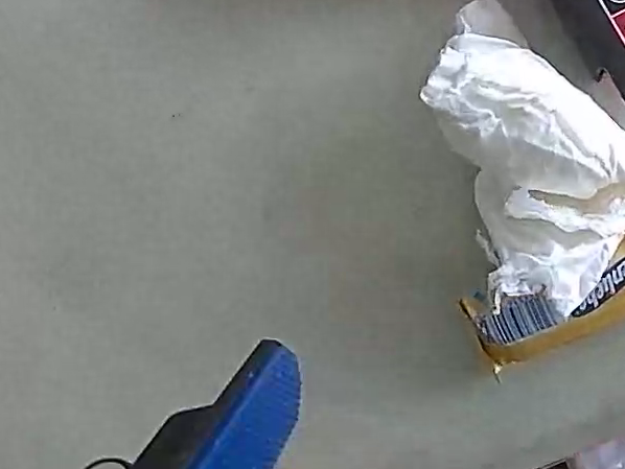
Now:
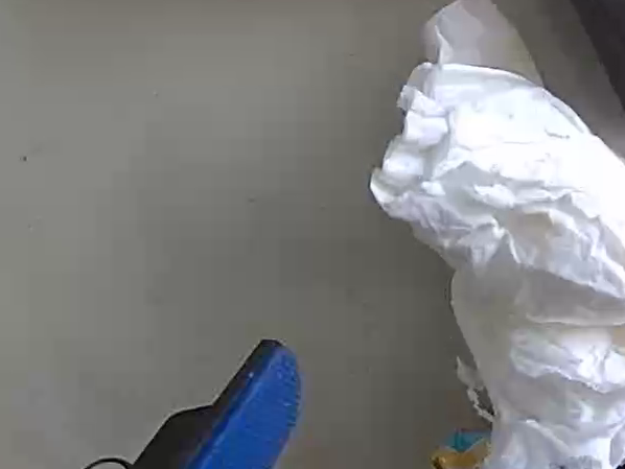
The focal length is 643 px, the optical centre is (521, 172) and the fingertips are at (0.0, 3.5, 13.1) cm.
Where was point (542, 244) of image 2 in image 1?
[521, 125]
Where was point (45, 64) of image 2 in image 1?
[196, 53]
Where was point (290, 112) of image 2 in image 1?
[368, 78]
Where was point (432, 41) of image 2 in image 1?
[459, 24]
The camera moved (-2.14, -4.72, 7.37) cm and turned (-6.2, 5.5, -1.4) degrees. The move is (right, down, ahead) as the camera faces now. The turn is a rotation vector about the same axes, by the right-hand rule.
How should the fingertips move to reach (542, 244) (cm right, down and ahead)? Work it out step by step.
Match in image 1: (521, 125)
Lens distortion: small
Corrected for the turn = (521, 125) rotated by (6.2, -5.5, 1.4) degrees = (461, 53)
Parallax in y = 53 - 244 = -191 px
Pixels from centre = 53 - 172 = -119 px
Depth = (focal length * move down - pixels from centre * move ahead) / parallax = (643 * (-4.72) - (-119) * 7.37) / (-191) = (-3034.96 - (-877.03)) / (-191) = -2157.93 / (-191) = 11.3 cm
Right of the camera = (x - centre x) * depth / focal length = (542 - 521) * 11.3 / 643 = 0.4 cm
Down from the camera = (y - centre y) * depth / focal length = (244 - 172) * 11.3 / 643 = 1.3 cm
Offset = (right, down, depth) - fingertips = (0.4, 1.3, 11.3) - (0.0, 3.5, 13.1) = (0.4, -2.2, -1.8) cm
Is that point where the fingertips would close? no
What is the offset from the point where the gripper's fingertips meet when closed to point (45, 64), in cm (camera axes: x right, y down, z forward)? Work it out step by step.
Match in image 1: (196, 53)
Lens distortion: large, but it has little effect on this depth
Corrected for the turn = (196, 53) rotated by (6.2, -5.5, 1.4) degrees = (108, -39)
Parallax in y = -39 - 64 = -103 px
Pixels from centre = -39 - 172 = -211 px
Depth = (focal length * move down - pixels from centre * move ahead) / parallax = (643 * (-4.72) - (-211) * 7.37) / (-103) = (-3034.96 - (-1555.07)) / (-103) = -1479.89 / (-103) = 14.4 cm
Right of the camera: about -13.5 cm
Down from the camera: about -3.1 cm
Offset = (right, down, depth) - fingertips = (-13.5, -3.1, 14.4) - (0.0, 3.5, 13.1) = (-13.5, -6.6, 1.3) cm
Is that point where the fingertips would close? no
